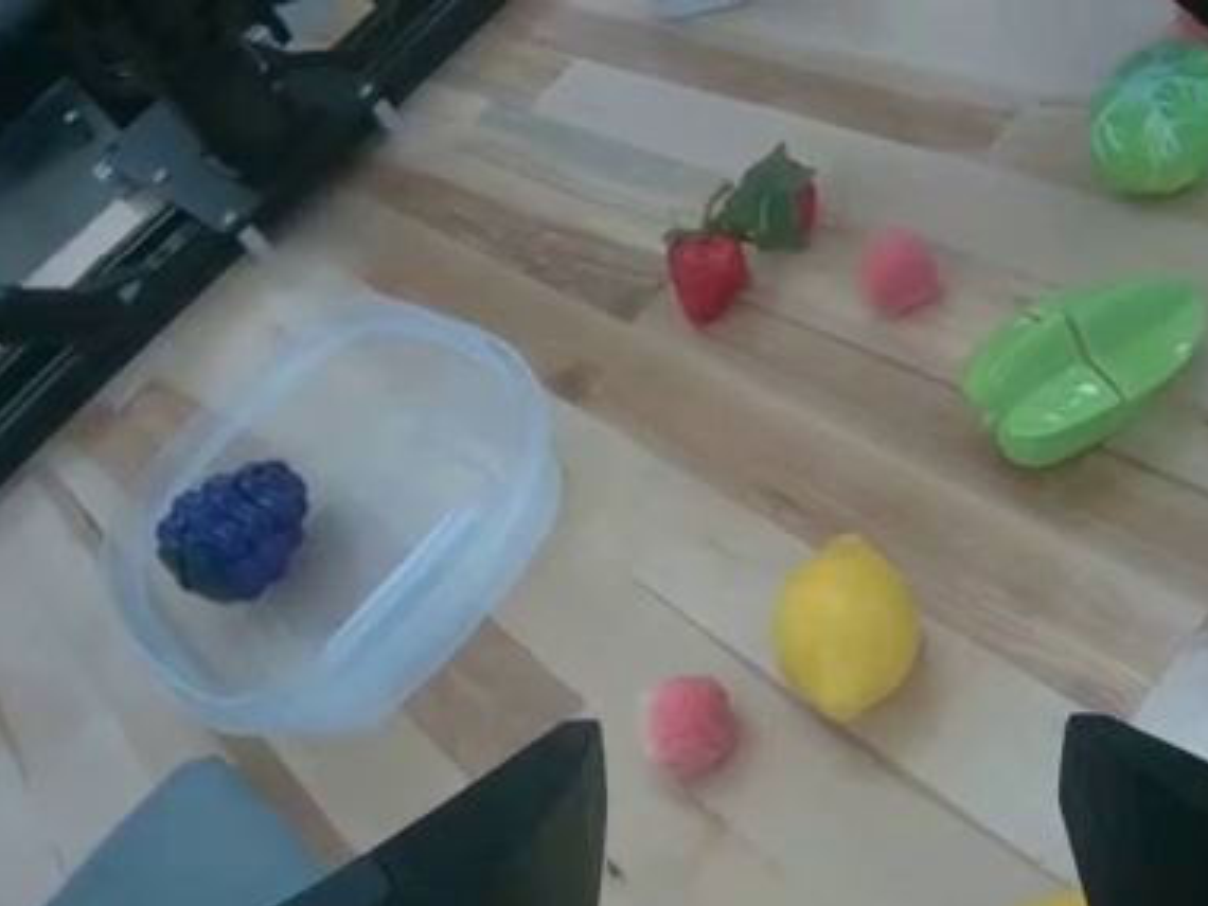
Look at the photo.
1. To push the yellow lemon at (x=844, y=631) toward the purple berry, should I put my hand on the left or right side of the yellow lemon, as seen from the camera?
right
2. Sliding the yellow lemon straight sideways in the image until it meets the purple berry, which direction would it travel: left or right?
left
